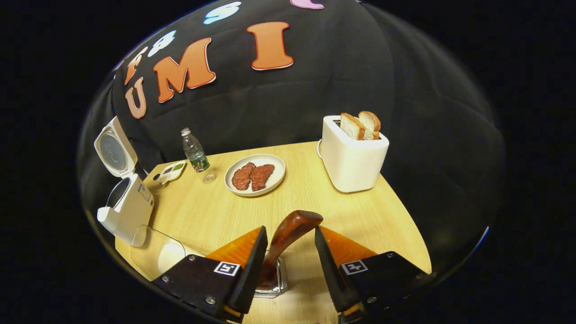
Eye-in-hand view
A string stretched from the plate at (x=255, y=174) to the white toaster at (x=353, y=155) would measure 296 millimetres.
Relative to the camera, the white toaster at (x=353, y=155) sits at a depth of 276 millimetres.
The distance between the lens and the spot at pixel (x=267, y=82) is 466 millimetres.
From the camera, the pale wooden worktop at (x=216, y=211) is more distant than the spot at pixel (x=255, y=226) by 47 millimetres.
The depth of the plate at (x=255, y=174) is 443 millimetres.
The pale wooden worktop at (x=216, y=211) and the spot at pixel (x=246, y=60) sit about 606 millimetres from each other.
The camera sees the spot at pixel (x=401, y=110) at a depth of 448 millimetres.
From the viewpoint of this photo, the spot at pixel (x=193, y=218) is 323 millimetres away.
